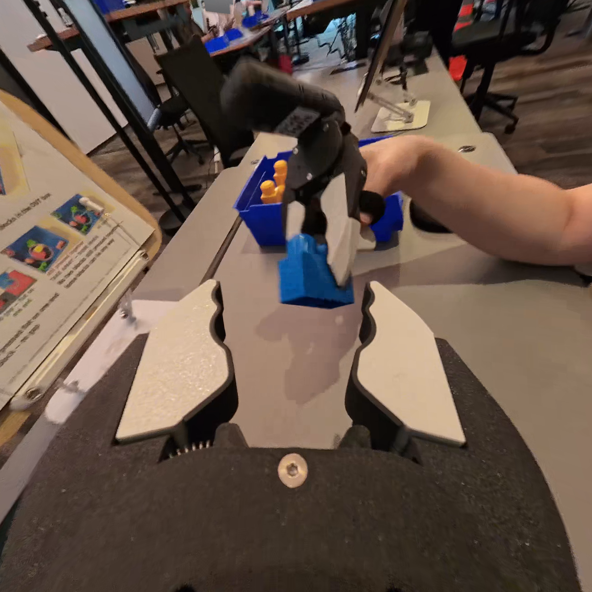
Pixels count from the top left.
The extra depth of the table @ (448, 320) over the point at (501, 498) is 291 mm.
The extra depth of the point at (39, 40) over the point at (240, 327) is 1246 mm.
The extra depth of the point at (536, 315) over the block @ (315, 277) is 119 mm.
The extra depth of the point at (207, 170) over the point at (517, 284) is 2284 mm.
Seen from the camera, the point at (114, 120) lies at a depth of 1514 mm.
